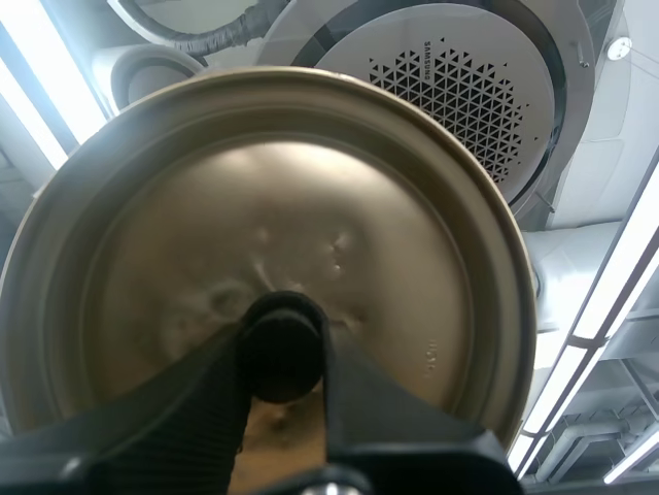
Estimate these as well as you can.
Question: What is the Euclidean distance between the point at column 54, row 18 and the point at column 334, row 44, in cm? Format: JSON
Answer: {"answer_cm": 81.7}

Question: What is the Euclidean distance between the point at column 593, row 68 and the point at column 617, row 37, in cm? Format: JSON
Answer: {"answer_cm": 9.7}

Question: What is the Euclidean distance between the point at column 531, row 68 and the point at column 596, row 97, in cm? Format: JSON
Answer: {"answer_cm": 29.9}

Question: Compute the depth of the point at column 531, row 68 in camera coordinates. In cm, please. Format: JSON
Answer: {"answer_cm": 107.4}

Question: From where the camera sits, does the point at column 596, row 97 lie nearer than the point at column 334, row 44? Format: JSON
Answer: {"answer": false}

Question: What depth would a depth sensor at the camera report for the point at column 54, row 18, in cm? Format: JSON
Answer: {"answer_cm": 113.2}

